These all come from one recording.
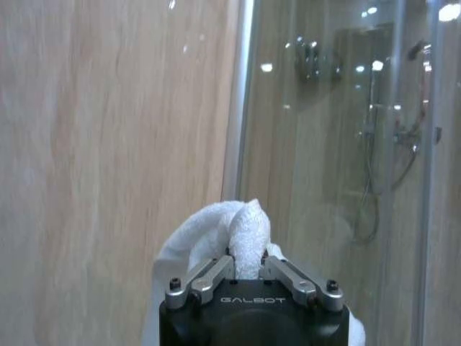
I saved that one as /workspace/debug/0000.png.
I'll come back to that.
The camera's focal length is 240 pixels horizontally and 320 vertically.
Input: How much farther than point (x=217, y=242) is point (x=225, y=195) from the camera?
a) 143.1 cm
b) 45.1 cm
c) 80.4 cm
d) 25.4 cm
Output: b
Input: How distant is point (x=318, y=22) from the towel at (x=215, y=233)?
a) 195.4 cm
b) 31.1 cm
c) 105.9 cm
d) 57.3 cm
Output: d
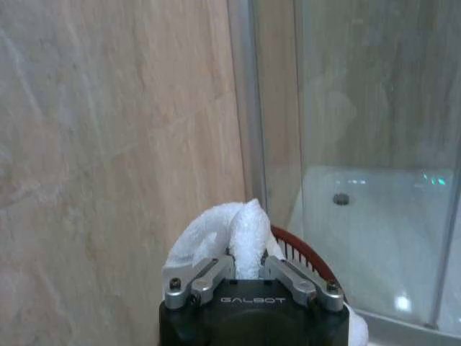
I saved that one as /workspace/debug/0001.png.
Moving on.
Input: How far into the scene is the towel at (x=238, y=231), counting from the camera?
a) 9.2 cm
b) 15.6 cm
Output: b
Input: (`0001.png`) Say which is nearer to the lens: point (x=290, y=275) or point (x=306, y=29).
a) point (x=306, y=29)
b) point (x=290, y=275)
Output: b
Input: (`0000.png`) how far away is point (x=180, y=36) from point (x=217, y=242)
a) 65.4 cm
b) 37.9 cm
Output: b
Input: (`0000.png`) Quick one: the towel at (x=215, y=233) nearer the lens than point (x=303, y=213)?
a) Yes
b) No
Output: a
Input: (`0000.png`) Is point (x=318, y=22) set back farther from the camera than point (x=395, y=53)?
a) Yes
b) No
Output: a
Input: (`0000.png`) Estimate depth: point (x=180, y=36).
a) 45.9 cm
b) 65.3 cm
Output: a
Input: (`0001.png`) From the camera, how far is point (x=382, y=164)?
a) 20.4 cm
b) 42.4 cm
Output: b
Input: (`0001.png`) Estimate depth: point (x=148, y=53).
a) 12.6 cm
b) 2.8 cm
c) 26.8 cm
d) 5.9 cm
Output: c
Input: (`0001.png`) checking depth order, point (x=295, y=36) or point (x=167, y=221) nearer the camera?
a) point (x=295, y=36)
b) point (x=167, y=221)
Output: b
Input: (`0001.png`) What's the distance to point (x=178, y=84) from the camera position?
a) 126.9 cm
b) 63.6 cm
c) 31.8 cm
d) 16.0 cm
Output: c
